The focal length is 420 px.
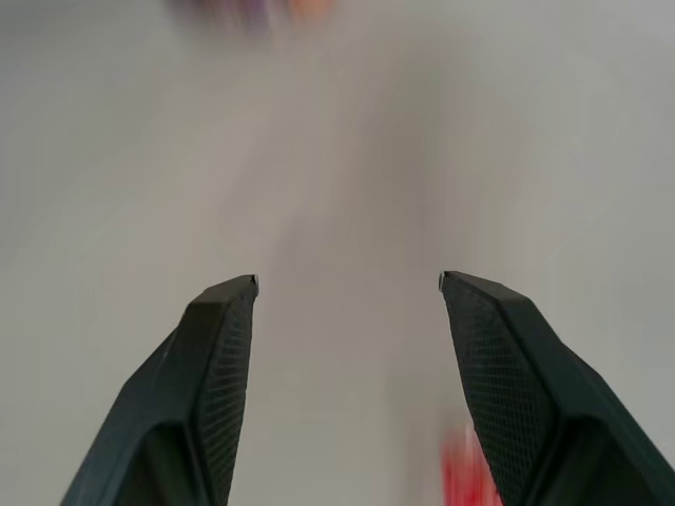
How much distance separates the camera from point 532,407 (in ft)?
0.20

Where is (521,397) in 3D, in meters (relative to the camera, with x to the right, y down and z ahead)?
(0.029, 0.022, 0.064)

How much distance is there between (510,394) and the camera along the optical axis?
67mm

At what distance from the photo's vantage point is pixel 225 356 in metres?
0.07

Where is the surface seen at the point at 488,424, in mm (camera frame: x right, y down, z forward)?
(29, 31, 75)

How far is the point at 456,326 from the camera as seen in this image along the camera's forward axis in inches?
3.73

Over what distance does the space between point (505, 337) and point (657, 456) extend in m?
0.02

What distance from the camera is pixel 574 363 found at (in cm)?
6.2

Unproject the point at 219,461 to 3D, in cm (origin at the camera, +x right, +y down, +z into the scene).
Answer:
(-1.8, 3.4, 6.7)

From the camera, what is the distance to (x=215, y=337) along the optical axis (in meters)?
0.07

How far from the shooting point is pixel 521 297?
2.98 inches

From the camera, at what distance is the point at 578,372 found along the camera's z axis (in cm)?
6.1

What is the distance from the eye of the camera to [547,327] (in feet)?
0.23

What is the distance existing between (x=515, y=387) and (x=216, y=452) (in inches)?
1.91
